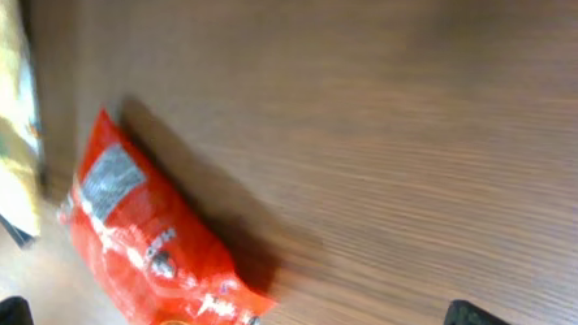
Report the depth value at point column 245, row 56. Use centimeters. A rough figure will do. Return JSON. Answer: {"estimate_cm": 21}
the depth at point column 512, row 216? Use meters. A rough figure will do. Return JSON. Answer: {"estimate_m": 0.17}
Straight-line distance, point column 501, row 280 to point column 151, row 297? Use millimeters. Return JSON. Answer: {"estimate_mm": 180}
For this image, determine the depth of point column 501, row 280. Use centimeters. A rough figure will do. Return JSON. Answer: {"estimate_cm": 18}
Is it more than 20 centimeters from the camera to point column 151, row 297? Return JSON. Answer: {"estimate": true}
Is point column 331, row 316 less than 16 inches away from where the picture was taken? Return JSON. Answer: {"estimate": true}
